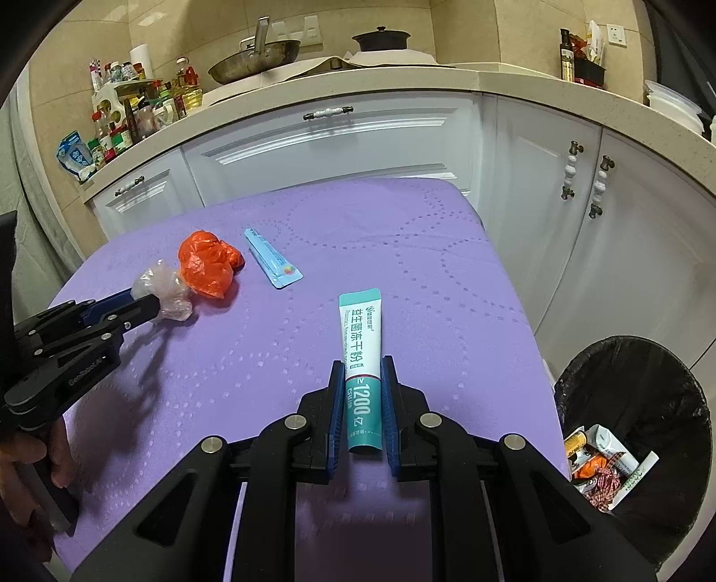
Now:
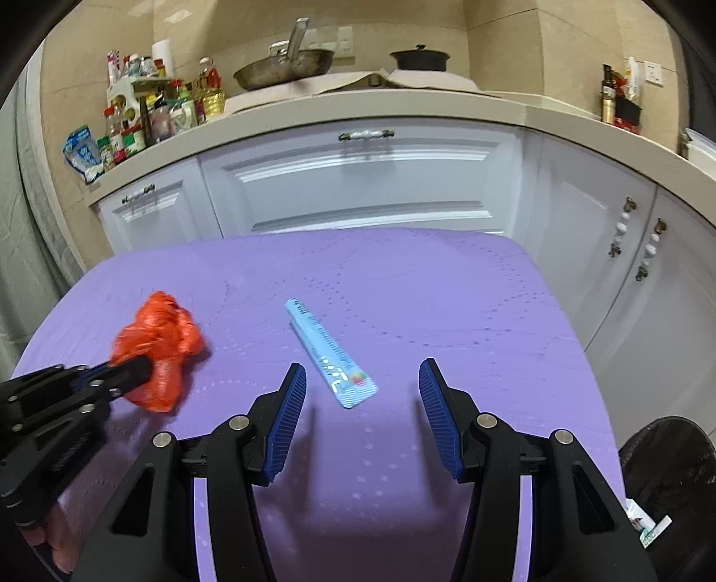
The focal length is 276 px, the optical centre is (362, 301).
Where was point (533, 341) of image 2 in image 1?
[441, 241]
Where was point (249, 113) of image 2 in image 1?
[223, 104]
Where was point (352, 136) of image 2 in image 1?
[315, 114]
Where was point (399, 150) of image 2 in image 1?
[361, 123]
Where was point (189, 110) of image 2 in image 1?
[170, 107]
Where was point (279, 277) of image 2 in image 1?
[246, 223]
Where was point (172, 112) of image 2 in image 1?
[155, 110]
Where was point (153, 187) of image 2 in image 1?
[143, 178]
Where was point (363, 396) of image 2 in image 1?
[292, 281]
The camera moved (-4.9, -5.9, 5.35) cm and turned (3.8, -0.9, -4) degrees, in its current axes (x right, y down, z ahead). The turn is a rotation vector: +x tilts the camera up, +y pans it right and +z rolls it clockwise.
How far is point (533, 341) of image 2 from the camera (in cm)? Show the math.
Same point in image 1: (441, 241)
Lens distortion: too large to triangulate
Depth by eye ~ 16.7 cm
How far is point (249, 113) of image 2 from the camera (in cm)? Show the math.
Same point in image 1: (223, 104)
Lens distortion: too large to triangulate
Depth by eye ~ 44.0 cm
